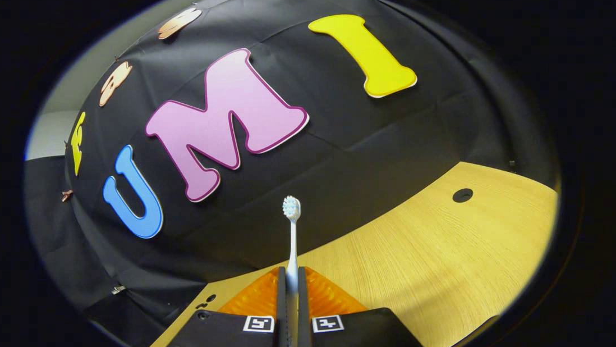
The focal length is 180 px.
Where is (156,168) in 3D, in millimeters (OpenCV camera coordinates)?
(-417, -28, 369)

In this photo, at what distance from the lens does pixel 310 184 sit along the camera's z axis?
0.404 metres

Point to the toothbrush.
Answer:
(292,235)

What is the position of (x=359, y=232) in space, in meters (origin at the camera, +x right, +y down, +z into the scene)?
(0.138, 0.172, 0.434)

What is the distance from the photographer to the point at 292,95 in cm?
34.7

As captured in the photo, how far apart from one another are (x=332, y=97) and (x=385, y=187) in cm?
26.3

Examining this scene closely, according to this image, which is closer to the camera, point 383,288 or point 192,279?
point 383,288

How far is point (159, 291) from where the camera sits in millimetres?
441

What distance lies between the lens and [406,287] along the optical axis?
19.6 cm

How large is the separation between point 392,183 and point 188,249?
67.0 cm

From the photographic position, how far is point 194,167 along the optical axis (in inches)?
14.85

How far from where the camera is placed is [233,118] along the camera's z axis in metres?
0.355

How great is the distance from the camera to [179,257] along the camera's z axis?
0.463 m

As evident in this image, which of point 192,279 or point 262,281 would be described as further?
point 192,279

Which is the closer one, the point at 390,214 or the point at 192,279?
the point at 390,214

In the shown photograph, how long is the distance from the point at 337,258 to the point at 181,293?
780mm

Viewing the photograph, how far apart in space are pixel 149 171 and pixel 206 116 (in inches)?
10.36

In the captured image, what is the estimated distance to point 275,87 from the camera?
34.1cm
